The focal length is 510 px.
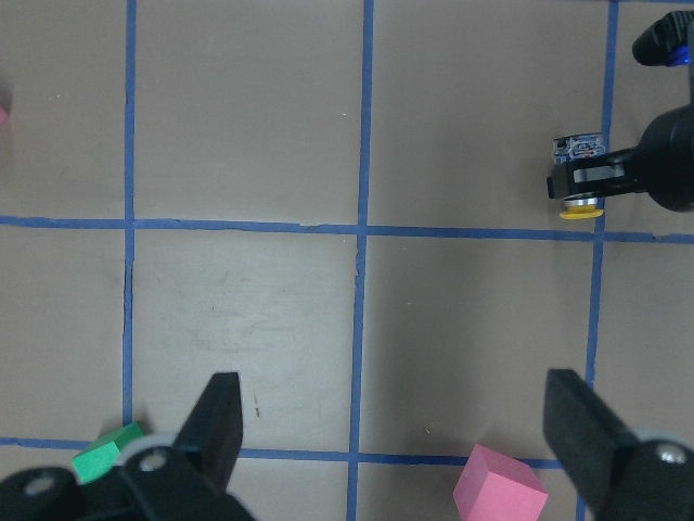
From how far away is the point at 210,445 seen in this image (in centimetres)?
11.6

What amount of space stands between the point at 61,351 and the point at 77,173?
0.610 feet

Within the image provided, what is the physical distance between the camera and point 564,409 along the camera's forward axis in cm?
13.0

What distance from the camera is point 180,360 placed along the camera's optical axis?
527 millimetres

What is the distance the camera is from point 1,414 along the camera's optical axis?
0.534 meters

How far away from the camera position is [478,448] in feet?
1.701

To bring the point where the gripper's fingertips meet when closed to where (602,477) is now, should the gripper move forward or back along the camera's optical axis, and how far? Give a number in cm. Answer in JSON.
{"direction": "back", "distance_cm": 5.1}

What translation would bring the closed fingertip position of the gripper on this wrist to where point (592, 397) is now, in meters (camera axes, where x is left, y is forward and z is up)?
(-0.046, -0.036, 0.005)

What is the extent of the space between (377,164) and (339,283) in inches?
4.98

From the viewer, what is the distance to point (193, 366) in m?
0.527

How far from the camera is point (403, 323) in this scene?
0.520m

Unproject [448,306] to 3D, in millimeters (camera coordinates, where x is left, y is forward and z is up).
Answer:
(-94, 518, -49)

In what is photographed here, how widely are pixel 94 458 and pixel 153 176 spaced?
0.282m

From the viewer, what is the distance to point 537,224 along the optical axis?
51.1 cm

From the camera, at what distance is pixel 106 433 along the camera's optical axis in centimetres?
53.3

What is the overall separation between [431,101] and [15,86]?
0.421 metres

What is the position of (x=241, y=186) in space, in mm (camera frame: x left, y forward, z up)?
(116, 514, 74)

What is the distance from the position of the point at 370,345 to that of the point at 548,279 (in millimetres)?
193

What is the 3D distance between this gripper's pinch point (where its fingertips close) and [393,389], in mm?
379

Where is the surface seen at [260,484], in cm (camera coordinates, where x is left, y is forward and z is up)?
(10.0, 53.3, -23.7)

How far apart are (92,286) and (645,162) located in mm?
513

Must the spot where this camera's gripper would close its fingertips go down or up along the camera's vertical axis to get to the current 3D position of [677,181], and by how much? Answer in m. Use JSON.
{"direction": "up", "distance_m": 0.089}
